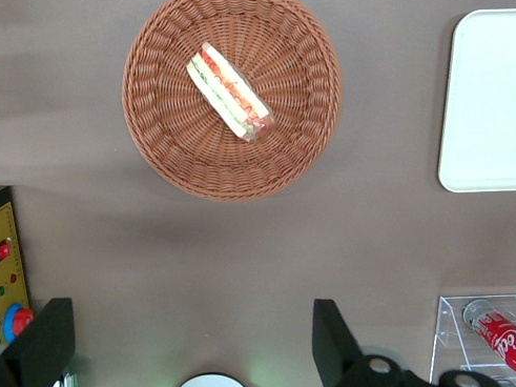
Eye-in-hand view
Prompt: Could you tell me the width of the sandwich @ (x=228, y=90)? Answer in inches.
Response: 2.0 inches

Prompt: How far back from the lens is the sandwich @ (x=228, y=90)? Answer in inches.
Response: 19.8 inches

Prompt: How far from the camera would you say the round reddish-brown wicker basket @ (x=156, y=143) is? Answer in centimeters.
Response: 58.2 centimeters

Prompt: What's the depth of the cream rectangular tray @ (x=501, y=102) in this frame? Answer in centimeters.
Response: 60.2 centimeters

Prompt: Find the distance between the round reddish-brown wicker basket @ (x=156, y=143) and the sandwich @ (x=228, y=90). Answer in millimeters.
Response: 143 millimeters

